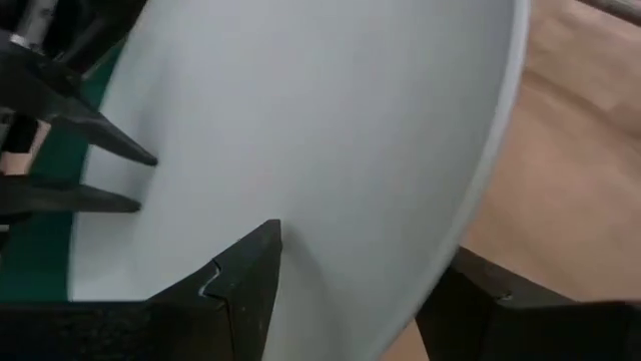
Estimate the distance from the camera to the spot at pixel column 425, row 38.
Approximately 9.3 centimeters
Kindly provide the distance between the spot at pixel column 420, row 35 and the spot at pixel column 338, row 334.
Approximately 8.9 centimeters
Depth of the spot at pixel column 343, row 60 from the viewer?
Approximately 11.9 centimeters
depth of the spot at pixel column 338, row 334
Approximately 9.3 centimeters
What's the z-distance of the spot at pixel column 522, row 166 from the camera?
Approximately 12.6 centimeters
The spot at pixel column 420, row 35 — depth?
Approximately 9.5 centimeters
